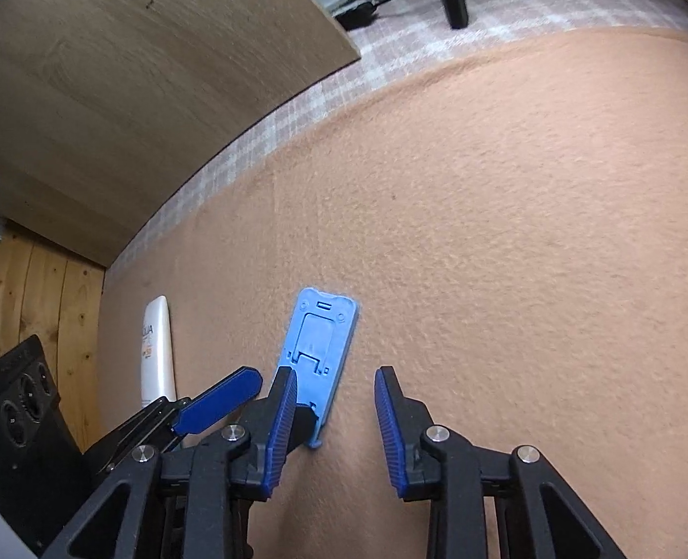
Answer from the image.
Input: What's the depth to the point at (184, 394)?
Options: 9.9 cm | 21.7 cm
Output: 21.7 cm
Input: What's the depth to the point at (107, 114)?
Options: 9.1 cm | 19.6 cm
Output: 19.6 cm
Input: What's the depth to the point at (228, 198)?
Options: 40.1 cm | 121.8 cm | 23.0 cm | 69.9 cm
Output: 23.0 cm
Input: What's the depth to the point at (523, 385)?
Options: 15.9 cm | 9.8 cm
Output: 9.8 cm
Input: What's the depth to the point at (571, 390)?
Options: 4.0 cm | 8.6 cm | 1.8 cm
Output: 8.6 cm
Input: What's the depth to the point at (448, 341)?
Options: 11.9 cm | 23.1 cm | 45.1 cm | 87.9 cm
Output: 11.9 cm
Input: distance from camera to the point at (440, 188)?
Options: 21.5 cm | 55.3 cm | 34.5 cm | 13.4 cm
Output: 13.4 cm
